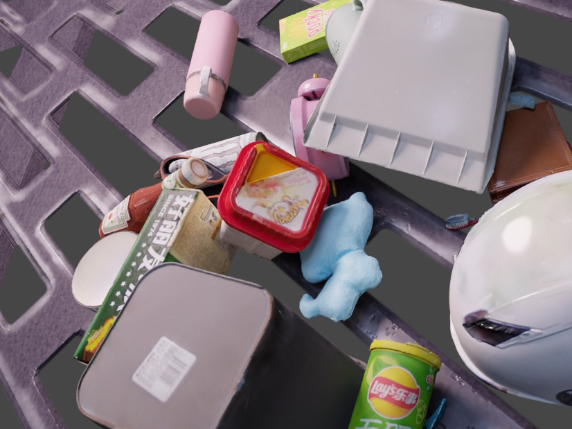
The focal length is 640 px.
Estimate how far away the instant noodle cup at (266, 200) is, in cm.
77.0
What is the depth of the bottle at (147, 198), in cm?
86.0
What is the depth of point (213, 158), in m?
0.88
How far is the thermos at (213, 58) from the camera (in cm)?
102.9
